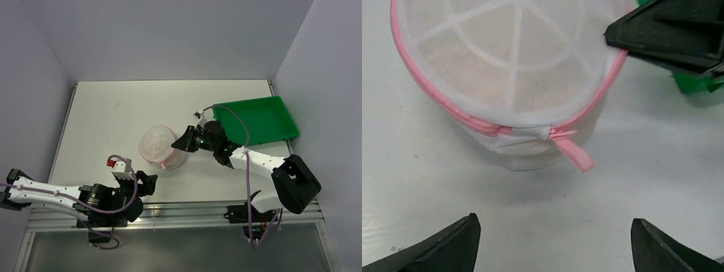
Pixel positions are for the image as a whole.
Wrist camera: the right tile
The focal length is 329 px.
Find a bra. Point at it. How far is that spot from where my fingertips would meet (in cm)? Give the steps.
Where the fingertips would meet: pixel (554, 224), depth ≈ 14.9 cm
Bra: pixel (552, 74), depth ≈ 21.8 cm
Ahead = object depth - fingertip depth = 21.8 - 14.9 = 6.9 cm
Right of the fingertips ≈ -0.4 cm
Down from the fingertips ≈ -9.1 cm
Distance = √(ahead² + right² + down²) = √(6.9² + (-0.4)² + (-9.1)²) = 11.4 cm
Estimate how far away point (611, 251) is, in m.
0.356
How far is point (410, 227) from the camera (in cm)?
27.7
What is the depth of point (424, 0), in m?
0.206
